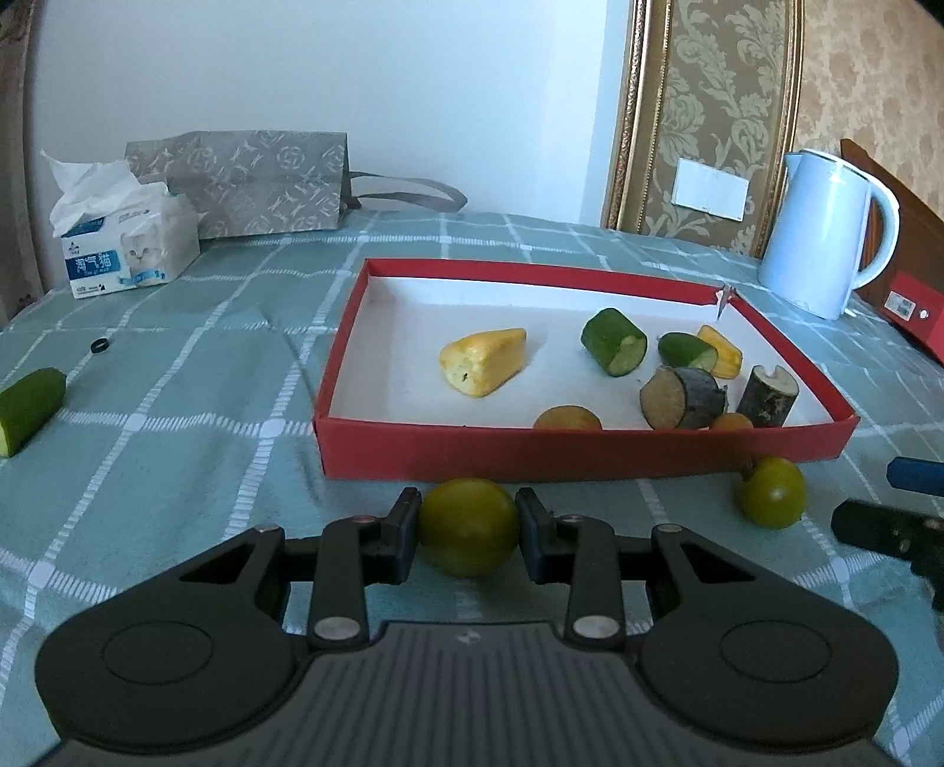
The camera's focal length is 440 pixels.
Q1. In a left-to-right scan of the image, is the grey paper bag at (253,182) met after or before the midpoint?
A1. before

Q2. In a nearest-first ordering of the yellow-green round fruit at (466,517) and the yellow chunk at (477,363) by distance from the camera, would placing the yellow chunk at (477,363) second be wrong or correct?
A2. correct

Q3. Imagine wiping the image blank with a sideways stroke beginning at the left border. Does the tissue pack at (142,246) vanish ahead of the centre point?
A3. yes

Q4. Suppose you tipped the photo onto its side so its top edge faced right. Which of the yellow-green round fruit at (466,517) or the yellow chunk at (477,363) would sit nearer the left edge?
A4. the yellow-green round fruit

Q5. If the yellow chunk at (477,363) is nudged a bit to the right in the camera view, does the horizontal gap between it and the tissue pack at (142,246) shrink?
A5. no

